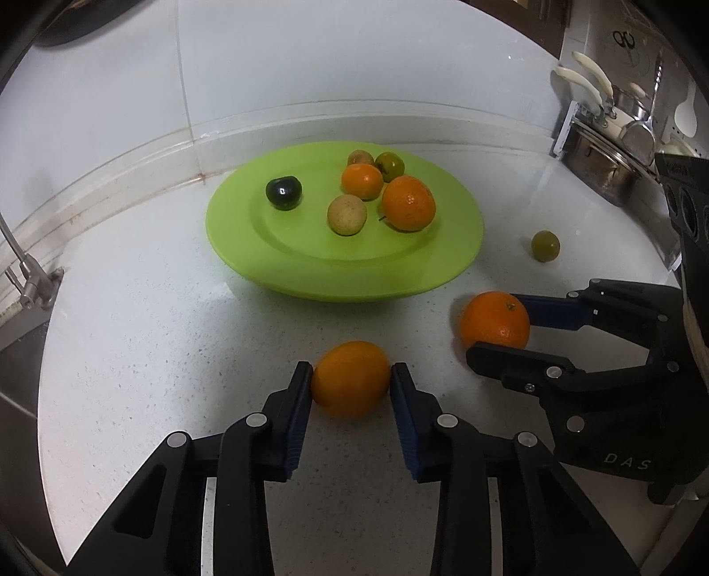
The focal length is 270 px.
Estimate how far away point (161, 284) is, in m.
0.160
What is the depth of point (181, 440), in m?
0.062
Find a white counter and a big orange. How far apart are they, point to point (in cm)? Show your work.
White counter: pixel (146, 337), depth ≈ 13.4 cm
Big orange: pixel (409, 203), depth ≈ 17.1 cm
Gap in the image plane ≈ 18.9 cm
Depth gap = 17.1 - 13.4 = 3.7 cm
Straight-line distance = sqrt(gap in the image plane^2 + depth gap^2) = sqrt(18.9^2 + 3.7^2) = 19.3 cm
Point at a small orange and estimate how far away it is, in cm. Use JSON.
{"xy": [362, 180], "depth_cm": 20.1}
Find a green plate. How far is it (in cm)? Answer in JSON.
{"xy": [248, 248], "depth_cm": 16.1}
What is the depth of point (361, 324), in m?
0.151
